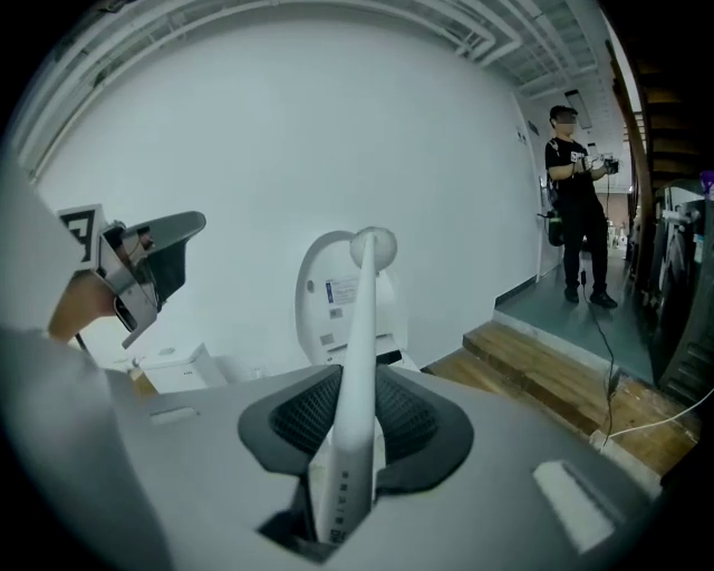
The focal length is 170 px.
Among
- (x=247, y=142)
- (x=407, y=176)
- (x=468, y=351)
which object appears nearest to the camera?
(x=247, y=142)

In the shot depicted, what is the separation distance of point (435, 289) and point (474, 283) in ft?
1.128

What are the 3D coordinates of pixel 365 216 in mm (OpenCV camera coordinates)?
(25, -280, 690)

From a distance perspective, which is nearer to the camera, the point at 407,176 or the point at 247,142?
the point at 247,142

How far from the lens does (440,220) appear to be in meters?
0.801

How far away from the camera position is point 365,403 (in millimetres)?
94

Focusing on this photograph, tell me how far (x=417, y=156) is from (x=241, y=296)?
1.042 m

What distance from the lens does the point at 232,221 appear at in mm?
546

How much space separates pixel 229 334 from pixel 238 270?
0.297m

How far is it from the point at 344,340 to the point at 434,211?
0.758 meters

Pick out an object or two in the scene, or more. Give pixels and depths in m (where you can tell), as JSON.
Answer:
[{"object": "person", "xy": [580, 202]}, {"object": "brush handle", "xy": [355, 392], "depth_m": 0.098}, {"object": "toilet lid", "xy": [336, 296], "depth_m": 0.643}]

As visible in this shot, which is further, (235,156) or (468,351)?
(468,351)

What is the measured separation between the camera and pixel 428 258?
82.2cm

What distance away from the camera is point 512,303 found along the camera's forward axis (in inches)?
43.38

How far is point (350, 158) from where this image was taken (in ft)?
2.040

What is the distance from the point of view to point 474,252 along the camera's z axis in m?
0.916

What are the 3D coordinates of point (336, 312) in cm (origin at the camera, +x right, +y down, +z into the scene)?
(-9.0, 11.9, 64.4)

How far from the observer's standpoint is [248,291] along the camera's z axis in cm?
61.8
